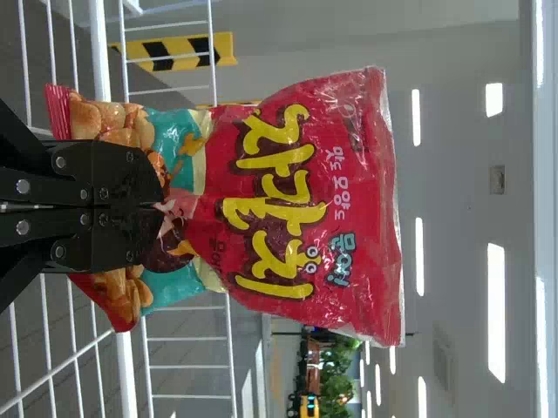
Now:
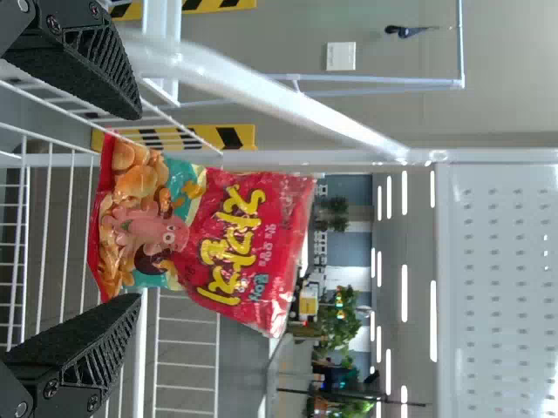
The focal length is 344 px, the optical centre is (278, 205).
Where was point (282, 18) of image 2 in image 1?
out of view
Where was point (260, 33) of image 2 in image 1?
out of view
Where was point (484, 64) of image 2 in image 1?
out of view
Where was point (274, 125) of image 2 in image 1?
[254, 32]
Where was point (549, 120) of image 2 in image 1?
out of view
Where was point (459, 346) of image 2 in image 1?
out of view
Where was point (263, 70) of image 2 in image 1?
out of view
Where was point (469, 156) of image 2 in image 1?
out of view
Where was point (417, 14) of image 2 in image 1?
out of view
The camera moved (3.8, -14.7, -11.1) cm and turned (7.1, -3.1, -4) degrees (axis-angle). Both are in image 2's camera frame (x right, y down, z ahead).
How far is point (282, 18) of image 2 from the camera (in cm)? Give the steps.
Same point in image 1: out of view, so can't triangulate
Estimated depth: about 149.1 cm
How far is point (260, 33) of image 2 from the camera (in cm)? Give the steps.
Same point in image 1: out of view, so can't triangulate
Estimated depth: about 150.3 cm
